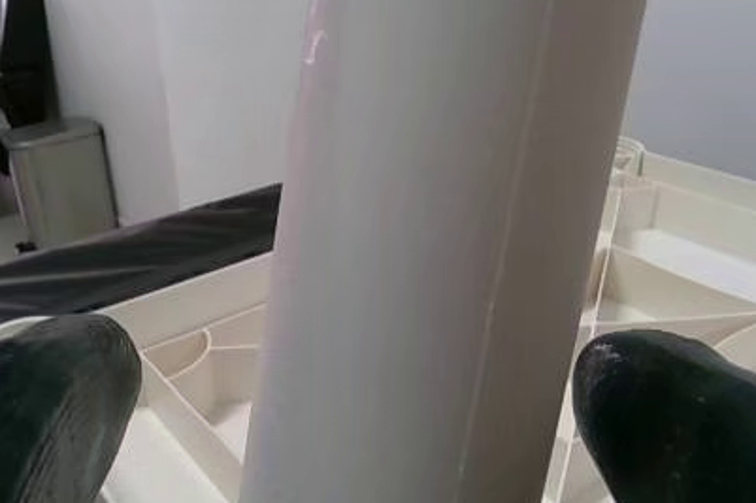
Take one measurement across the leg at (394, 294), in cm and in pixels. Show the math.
True size ≈ 3.6 cm
Edges: (272, 277), (580, 321)
Apparent size = sqrt((580 - 272)^2 + (321 - 277)^2) = 311 px
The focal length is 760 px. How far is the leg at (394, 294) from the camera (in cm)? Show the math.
Depth = focal length * true size / apparent size = 760 * 3.6 / 311 = 8.8 cm
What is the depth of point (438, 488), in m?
0.08
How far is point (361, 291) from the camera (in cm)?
8.3
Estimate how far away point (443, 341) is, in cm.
8.1
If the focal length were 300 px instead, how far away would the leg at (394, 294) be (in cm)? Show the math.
Depth = focal length * true size / apparent size = 300 * 3.6 / 311 = 3.5 cm
